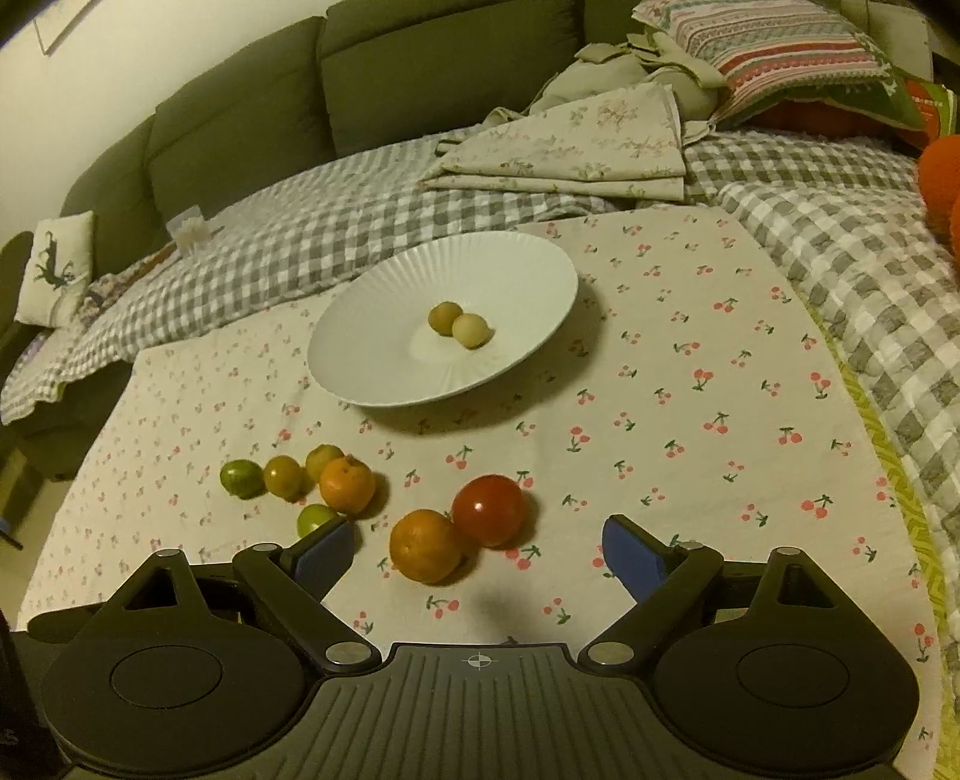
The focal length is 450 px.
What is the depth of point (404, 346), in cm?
36.0
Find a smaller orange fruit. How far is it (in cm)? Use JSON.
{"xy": [348, 483], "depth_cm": 25.3}
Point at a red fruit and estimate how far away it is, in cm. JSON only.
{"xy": [488, 513], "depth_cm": 21.3}
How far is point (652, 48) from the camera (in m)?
0.510
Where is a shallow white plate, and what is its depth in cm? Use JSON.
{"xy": [375, 350], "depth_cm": 35.2}
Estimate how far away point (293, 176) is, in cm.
86.9
